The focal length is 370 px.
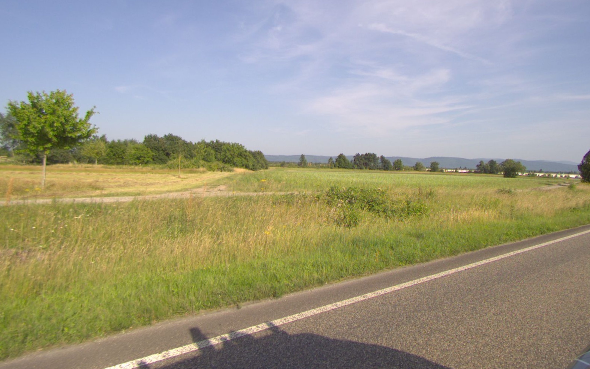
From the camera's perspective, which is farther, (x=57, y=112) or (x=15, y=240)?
(x=57, y=112)

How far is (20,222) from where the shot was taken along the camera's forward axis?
7736 mm

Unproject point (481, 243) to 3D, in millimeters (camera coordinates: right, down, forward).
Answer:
(4140, 1255, 8413)

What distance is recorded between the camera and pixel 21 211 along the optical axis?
8.44 meters

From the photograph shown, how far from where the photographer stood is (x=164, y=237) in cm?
851

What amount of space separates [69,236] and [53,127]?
11.7 meters

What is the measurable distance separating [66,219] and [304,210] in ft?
22.8

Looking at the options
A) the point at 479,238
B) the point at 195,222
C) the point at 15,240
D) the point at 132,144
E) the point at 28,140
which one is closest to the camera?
the point at 15,240

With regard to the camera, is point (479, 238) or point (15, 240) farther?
point (479, 238)

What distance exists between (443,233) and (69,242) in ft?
29.2

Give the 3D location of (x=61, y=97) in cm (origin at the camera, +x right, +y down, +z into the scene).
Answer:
(-1038, -372, 1622)

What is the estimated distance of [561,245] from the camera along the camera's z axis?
8.75 metres

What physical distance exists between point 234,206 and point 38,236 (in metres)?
5.40

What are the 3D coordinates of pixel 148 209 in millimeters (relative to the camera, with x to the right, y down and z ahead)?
(-3939, 630, 9915)

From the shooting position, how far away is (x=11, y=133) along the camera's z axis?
16.8 m

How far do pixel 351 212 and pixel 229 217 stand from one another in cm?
383

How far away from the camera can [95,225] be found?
8.45 meters

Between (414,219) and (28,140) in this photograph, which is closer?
(414,219)

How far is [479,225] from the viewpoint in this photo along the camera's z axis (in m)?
11.8

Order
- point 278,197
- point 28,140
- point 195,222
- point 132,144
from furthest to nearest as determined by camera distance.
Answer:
point 132,144 > point 28,140 > point 278,197 > point 195,222

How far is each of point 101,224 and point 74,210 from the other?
1.34 meters

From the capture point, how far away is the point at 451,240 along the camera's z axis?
8.36 metres

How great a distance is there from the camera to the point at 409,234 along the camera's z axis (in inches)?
388
